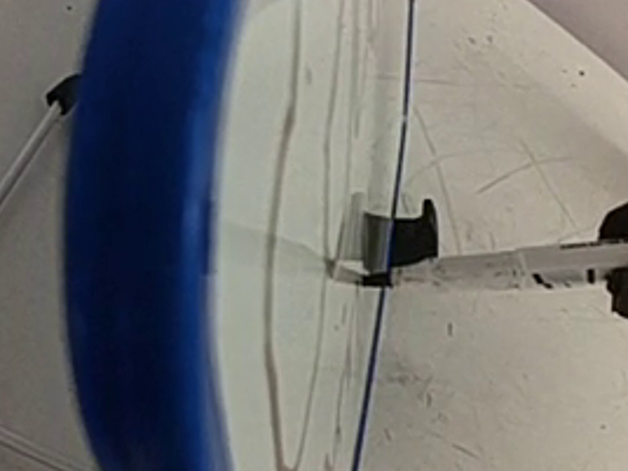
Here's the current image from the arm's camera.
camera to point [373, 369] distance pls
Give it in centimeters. 30.7 cm or so.
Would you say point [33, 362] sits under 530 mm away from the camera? yes
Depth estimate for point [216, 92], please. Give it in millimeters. That's 44 mm.
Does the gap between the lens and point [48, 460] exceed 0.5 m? no
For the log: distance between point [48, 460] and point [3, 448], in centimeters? Around 1.4 cm, point to point.
